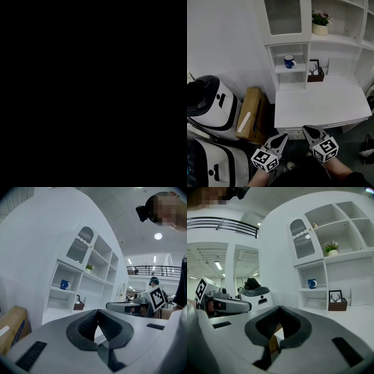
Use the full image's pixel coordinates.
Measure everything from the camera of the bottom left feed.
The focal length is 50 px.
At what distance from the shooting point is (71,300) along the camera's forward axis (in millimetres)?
615

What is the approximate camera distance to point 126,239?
369.9 cm

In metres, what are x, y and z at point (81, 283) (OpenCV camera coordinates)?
(-0.197, 0.050, 0.874)

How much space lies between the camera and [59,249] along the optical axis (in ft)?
1.41

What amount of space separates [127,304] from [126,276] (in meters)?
2.55

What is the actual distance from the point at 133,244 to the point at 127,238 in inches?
30.42

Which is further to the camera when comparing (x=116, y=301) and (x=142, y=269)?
(x=142, y=269)

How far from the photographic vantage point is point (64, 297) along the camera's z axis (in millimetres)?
706

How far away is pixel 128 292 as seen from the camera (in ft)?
16.83

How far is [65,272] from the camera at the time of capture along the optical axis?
27.37 inches

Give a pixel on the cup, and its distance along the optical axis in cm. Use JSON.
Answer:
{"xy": [64, 284], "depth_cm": 50.8}

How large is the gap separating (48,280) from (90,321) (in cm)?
50.4

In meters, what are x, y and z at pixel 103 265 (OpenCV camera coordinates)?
(0.188, -0.277, 0.969)

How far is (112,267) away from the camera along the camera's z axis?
1002 mm

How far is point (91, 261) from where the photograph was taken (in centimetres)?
93.8

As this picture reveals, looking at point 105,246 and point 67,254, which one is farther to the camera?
point 105,246

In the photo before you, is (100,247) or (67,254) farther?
(100,247)

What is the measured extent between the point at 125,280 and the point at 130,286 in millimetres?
3378
